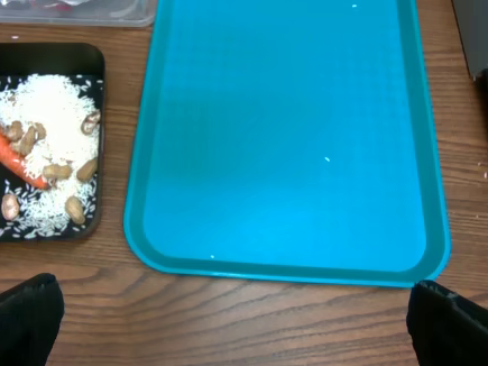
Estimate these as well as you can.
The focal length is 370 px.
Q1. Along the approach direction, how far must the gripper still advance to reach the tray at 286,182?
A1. Around 24 centimetres forward.

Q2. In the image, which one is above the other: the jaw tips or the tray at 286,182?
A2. The tray at 286,182 appears above the jaw tips in the image.

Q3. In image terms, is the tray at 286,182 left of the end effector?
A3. No.

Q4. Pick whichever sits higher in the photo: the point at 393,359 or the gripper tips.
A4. The gripper tips are higher in the photo.

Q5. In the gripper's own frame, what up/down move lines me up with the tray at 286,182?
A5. You'd move 10 centimetres down.

